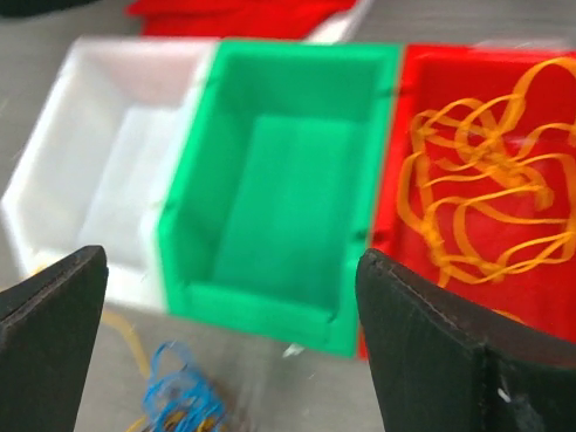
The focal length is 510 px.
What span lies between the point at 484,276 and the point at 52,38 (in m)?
0.452

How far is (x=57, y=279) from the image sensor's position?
0.366 feet

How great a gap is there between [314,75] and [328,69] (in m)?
0.014

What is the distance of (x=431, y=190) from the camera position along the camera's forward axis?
13.57 inches

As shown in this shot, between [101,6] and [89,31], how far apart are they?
3.2 centimetres

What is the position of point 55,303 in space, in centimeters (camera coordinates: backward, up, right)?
(-10.6, -1.9, -5.0)

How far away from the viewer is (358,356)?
0.290 meters

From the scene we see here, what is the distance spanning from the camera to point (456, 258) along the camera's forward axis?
0.323 m

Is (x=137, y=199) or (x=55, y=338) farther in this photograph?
(x=137, y=199)

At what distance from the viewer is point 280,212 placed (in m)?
0.365

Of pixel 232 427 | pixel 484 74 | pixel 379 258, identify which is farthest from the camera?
pixel 232 427

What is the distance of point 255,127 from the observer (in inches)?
15.49

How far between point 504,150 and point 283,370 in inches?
7.86

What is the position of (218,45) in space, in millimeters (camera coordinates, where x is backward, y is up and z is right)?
(-335, 115, -47)

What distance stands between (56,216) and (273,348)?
186 millimetres

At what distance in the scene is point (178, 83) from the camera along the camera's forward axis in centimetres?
39.2

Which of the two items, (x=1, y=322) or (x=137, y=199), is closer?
(x=1, y=322)

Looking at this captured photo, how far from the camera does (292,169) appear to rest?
376mm

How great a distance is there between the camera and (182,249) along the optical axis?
12.00 inches

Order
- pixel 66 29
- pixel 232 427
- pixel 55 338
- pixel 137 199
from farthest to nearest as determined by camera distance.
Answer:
pixel 66 29, pixel 137 199, pixel 232 427, pixel 55 338

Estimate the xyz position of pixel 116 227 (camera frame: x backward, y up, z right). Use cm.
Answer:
(-38.7, -0.9, -13.5)

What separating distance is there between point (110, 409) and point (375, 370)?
0.264 m
